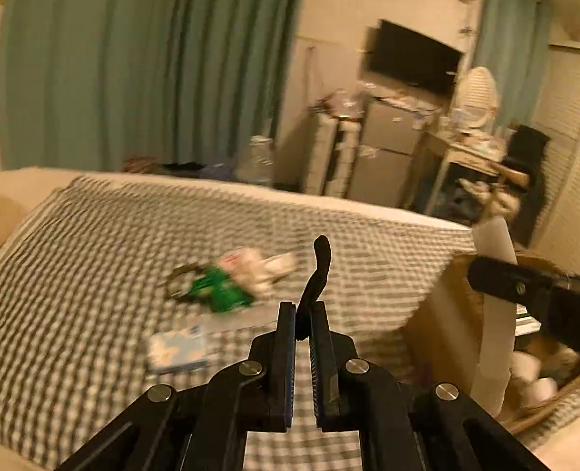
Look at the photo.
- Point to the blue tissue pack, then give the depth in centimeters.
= (180, 350), 30.9 centimeters
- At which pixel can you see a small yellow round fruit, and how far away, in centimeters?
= Not found.
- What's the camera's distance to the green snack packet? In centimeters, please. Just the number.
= 39.2
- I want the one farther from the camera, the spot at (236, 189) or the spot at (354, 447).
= spot at (236, 189)
